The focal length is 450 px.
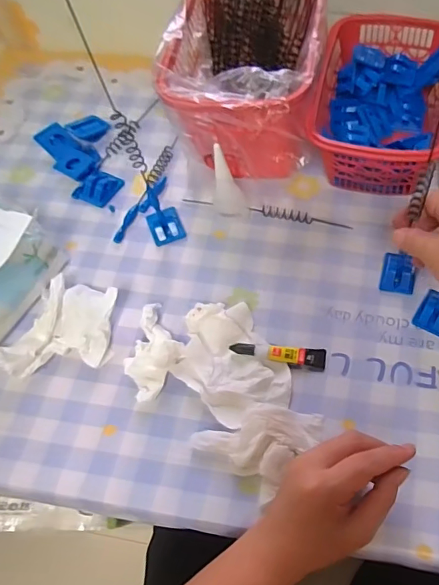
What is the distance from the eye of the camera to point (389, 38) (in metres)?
0.551

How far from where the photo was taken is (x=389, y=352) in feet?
1.316

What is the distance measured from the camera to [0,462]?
1.386 feet

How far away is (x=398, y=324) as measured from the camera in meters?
0.415

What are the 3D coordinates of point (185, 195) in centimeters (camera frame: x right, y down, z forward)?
(-3.2, -10.4, 55.1)

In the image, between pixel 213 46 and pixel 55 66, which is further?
pixel 55 66

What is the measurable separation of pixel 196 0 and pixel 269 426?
1.547ft

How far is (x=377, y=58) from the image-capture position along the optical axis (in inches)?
21.06

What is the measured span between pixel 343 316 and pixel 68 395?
27.1cm

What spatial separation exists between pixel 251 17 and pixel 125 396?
1.448 ft

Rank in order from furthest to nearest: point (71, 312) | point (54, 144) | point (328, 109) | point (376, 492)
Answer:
1. point (54, 144)
2. point (328, 109)
3. point (71, 312)
4. point (376, 492)

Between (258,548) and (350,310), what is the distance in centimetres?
23.4

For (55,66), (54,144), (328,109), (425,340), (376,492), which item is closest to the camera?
(376,492)

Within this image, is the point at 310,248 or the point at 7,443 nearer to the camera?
the point at 7,443

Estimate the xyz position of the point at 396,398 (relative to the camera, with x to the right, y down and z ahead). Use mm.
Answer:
(161, 97, 377)

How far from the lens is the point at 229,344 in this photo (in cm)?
43.1

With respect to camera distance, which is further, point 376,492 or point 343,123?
point 343,123

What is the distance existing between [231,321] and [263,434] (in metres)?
0.118

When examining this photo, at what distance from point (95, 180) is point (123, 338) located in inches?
7.90

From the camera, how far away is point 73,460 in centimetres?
40.8

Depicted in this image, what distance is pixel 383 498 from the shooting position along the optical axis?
0.290 meters

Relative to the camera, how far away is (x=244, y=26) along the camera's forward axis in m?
0.561

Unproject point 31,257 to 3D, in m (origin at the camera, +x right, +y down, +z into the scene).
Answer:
(-0.175, -0.027, 0.488)
